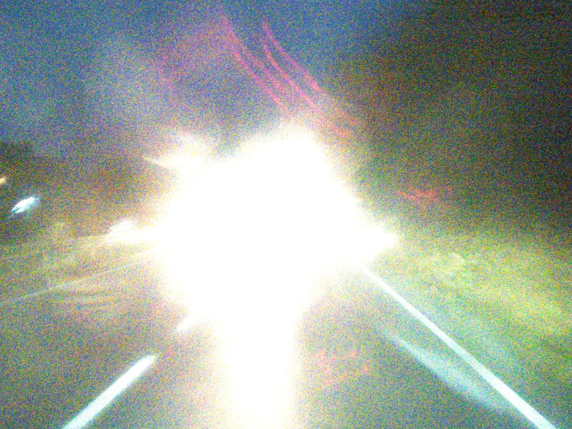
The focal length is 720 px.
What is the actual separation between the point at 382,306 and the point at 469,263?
20.8 feet

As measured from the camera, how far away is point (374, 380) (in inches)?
267

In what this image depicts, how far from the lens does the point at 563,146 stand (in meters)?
18.7

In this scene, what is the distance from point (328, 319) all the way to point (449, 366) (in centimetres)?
320

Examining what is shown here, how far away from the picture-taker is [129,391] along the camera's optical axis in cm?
649

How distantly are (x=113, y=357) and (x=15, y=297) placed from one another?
6.25 meters

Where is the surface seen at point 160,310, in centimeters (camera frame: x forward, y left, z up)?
(1125, 193, -141)

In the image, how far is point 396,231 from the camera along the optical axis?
1178 inches

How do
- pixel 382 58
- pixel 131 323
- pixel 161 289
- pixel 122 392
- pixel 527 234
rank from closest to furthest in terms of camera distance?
pixel 122 392 → pixel 131 323 → pixel 161 289 → pixel 527 234 → pixel 382 58

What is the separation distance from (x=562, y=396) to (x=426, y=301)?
6.54m

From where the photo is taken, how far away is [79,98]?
4058 cm

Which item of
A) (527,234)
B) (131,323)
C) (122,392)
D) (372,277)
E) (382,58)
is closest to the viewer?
(122,392)

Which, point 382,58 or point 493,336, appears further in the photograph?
point 382,58

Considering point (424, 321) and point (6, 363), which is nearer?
point (6, 363)

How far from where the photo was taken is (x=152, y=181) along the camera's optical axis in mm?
32916

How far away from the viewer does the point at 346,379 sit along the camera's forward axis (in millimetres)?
6816

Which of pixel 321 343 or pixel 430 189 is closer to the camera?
pixel 321 343

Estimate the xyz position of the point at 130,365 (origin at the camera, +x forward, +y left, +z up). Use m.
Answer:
(7.26, 1.53, -1.42)

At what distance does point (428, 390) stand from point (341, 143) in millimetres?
64581

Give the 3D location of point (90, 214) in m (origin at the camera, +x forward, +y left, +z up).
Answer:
(24.34, 6.45, 0.01)

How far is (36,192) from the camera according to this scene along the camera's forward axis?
4055 centimetres

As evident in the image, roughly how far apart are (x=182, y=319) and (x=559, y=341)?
17.0 feet

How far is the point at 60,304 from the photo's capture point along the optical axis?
12162mm
